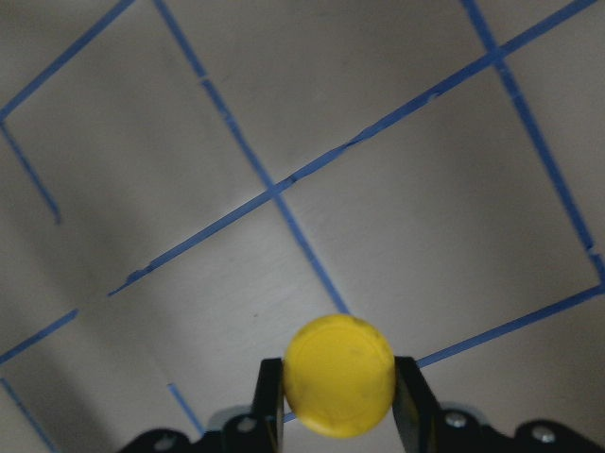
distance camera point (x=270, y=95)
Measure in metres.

Roughly 0.431 metres

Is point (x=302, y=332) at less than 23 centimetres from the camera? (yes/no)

Yes

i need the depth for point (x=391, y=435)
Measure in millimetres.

Roughly 503 millimetres

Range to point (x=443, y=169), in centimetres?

Roughly 41.5 centimetres

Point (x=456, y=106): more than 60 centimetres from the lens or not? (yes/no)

No

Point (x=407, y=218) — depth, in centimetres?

Roughly 43.5 centimetres

